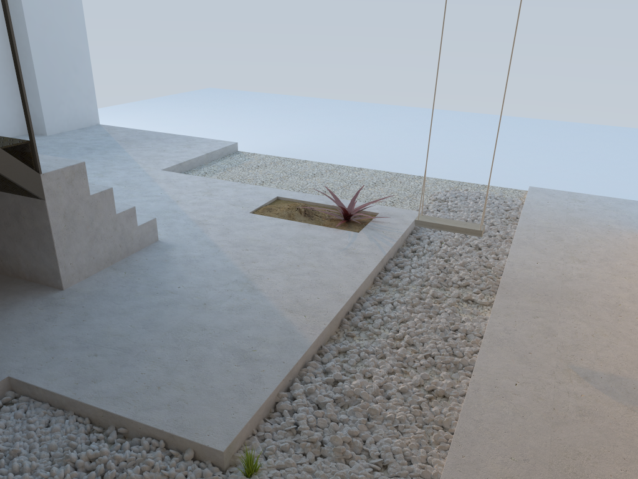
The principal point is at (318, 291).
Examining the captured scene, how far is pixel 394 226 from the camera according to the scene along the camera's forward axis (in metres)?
4.64

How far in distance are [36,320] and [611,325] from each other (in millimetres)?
3395

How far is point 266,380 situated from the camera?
266 centimetres

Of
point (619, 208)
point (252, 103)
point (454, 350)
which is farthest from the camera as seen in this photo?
point (252, 103)

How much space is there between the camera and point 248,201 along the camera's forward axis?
201 inches

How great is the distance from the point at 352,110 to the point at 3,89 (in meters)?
9.44

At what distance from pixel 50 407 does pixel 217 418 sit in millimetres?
821

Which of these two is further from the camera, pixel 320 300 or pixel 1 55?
pixel 1 55

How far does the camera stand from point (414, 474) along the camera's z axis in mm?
2243

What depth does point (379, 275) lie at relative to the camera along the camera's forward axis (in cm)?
397

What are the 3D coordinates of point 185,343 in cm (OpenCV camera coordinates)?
(-71, 28, 293)

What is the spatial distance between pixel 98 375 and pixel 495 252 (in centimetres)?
312

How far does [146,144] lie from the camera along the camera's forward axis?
7030 mm

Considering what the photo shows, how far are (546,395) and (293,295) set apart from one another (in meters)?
1.56

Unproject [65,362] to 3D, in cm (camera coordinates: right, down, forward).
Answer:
(-126, 35, 274)

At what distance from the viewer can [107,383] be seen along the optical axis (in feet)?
8.53

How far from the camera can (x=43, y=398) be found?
2585 millimetres

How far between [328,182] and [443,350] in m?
3.49

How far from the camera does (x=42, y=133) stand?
7.30 m

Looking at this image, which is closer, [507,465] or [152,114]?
[507,465]

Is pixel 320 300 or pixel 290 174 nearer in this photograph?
pixel 320 300

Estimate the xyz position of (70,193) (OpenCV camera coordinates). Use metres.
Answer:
(-1.50, -0.59, 3.32)

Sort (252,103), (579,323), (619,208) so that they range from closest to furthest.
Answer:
(579,323)
(619,208)
(252,103)
